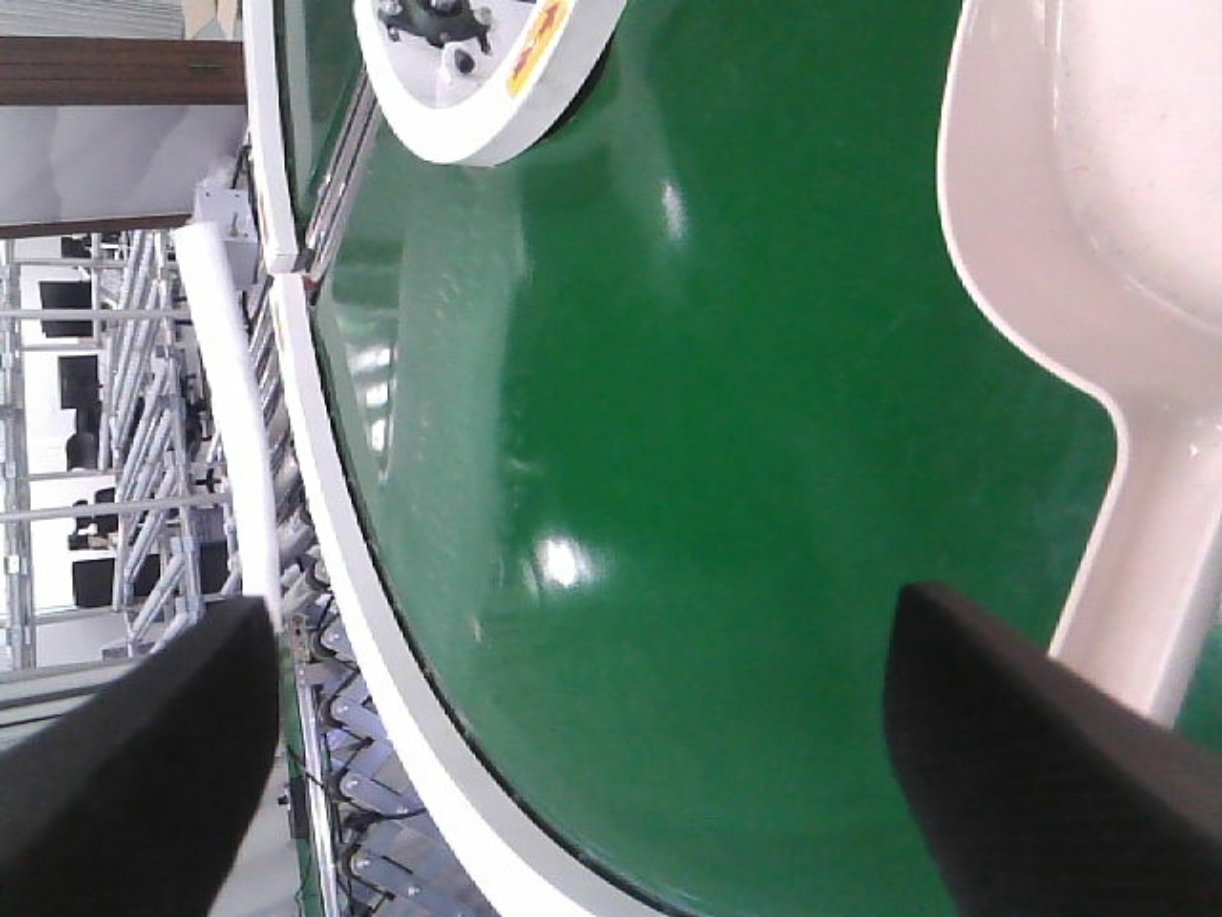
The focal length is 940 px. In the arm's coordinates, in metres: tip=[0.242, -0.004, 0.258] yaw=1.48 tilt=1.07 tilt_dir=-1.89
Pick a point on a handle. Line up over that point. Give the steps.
Handle: at (1148, 587)
Going straight down, the gripper lands: right of the picture
Error right in the picture: about -0.024 m
Error up in the picture: about -0.030 m
Picture right, in the arm's axes = (cos(yaw), sin(yaw)) = (cos(1.48), sin(1.48)) = (0.091, 0.996)
Picture up, in the arm's axes = (-sin(yaw), cos(yaw)) = (-0.996, 0.091)
Move = error right * picture right + error up * picture up = -0.024 * (0.091, 0.996) + (-0.030) * (-0.996, 0.091) = (0.028, -0.027) m
New position = tip + move = (0.242, -0.004) + (0.028, -0.027) = (0.270, -0.031) m
Distance to move = sqrt(0.028^2 + (-0.027)^2) = 0.039 m
Lined up already (within 0.02 m)? 0.039 >= 0.02, so no
